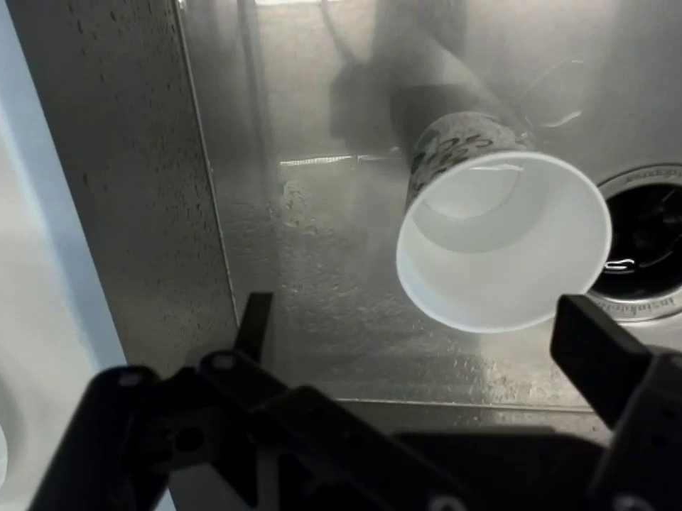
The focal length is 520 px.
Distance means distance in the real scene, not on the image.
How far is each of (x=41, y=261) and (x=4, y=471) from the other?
0.392ft

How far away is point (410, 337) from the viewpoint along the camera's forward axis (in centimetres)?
39.7

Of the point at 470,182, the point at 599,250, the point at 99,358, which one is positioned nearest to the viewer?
the point at 99,358

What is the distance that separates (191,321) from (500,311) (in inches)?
6.93

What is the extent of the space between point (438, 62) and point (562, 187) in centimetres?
10.5

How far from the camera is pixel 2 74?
0.502ft

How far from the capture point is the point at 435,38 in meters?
0.29

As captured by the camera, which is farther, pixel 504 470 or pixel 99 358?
pixel 99 358

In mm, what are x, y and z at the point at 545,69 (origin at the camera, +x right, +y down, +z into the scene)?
(114, -105, 299)

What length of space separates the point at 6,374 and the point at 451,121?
0.25m

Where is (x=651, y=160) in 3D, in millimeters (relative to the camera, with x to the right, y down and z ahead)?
(185, -57, 322)

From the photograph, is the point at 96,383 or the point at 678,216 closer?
the point at 96,383

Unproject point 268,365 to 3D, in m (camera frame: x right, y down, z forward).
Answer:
(-0.020, 0.030, 0.141)

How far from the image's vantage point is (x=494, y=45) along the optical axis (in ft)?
0.96

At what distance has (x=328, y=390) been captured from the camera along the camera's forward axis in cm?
42.7

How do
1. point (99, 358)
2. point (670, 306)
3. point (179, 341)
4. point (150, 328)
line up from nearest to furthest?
point (99, 358) < point (150, 328) < point (179, 341) < point (670, 306)

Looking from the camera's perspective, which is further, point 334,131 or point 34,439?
point 334,131

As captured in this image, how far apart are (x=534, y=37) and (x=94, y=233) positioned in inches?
9.76

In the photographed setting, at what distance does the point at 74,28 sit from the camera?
190mm

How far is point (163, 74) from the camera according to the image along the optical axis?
273mm

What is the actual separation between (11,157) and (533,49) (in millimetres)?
262

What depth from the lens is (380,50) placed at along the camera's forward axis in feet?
0.98

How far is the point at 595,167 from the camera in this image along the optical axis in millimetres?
326
